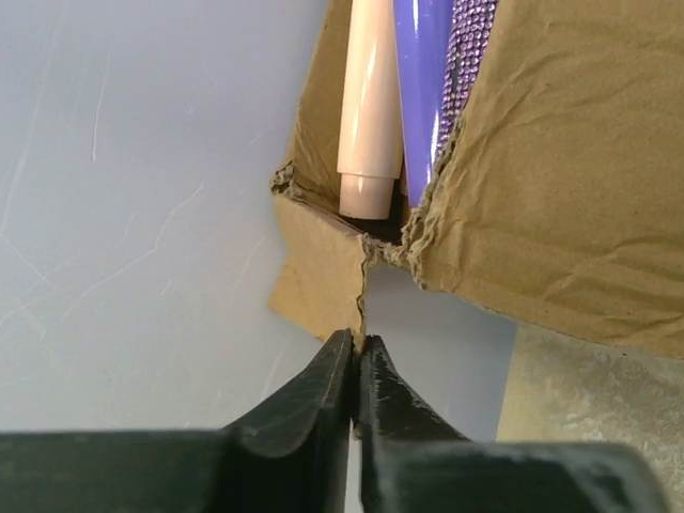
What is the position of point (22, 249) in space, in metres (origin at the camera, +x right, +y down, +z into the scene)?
(-0.128, -0.003, 0.197)

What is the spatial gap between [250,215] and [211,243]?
2.3 centimetres

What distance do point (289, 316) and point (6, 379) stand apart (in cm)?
11.4

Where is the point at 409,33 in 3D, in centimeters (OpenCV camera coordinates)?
(2.2, -7.1, 14.6)

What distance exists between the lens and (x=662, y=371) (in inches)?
6.71

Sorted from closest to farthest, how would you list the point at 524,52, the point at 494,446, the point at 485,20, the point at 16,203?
the point at 494,446, the point at 524,52, the point at 485,20, the point at 16,203

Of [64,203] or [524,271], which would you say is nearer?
[524,271]

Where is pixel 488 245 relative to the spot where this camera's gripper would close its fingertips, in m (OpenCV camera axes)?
(0.027, -0.028, -0.045)

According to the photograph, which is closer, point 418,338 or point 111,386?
point 111,386

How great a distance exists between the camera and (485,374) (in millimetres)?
260

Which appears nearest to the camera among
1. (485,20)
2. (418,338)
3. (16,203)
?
(485,20)

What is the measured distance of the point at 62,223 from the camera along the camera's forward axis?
0.201 metres

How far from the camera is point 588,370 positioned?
0.200 meters

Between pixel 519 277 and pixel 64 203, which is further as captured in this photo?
pixel 64 203

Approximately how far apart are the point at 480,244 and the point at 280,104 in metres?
0.158

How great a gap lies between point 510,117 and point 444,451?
8.4 centimetres

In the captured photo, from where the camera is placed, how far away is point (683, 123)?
0.087 metres

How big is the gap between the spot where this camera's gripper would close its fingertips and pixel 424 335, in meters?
0.117

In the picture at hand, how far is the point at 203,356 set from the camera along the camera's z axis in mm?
223

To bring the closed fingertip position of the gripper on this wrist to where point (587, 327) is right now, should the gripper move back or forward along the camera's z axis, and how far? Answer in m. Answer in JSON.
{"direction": "back", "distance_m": 0.047}

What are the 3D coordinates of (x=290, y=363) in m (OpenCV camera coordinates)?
(-0.025, 0.054, 0.236)

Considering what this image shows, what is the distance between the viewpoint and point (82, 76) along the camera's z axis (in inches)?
7.93

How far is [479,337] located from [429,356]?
3.3cm

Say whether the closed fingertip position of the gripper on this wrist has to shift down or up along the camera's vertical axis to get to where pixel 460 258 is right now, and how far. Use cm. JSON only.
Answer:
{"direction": "up", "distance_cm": 2.5}

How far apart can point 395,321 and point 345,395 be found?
0.537ft

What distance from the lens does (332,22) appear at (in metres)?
0.209

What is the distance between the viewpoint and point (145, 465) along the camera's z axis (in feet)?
0.105
